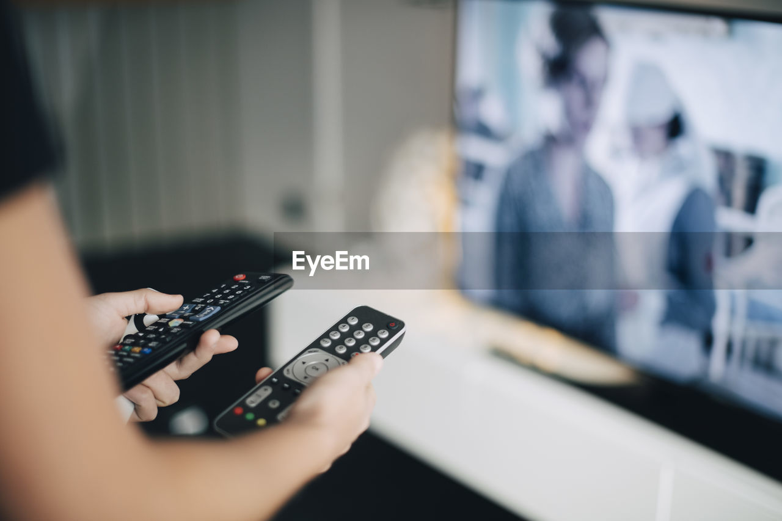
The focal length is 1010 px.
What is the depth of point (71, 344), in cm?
54.7
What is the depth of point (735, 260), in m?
0.99
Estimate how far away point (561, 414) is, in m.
1.10
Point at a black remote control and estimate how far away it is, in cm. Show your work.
Pixel: (310, 368)
Opposite edges: (217, 431), (393, 317)
Span in the image = √((393 - 217)² + (431 - 317)²) = 210 px
Physical span ≈ 15.5 cm
Depth = focal length · physical span / span in the image = 1010 · 15.5 / 210 = 74.5 cm
